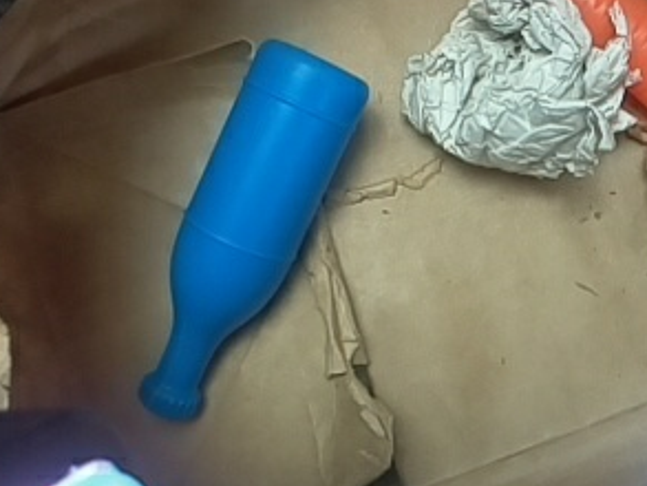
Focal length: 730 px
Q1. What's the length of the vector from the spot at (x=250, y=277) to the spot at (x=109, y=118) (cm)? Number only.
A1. 7.3

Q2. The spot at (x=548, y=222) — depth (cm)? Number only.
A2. 22.7

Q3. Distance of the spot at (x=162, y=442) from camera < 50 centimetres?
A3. yes

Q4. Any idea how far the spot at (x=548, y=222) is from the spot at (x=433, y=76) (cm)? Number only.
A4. 6.1

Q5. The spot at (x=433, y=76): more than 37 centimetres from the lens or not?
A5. no

